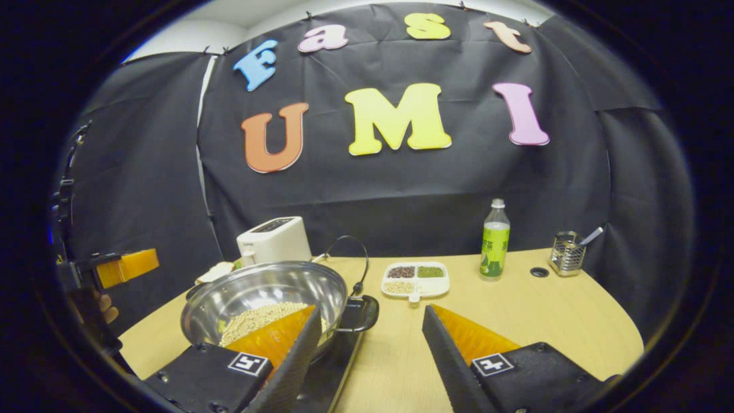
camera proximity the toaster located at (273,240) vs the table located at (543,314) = table
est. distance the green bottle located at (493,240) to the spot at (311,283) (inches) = 15
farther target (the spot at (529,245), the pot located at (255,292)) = spot at (529,245)
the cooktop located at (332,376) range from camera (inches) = 8
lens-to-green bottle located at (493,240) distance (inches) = 16
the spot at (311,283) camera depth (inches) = 14
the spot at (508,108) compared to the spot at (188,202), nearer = spot at (508,108)
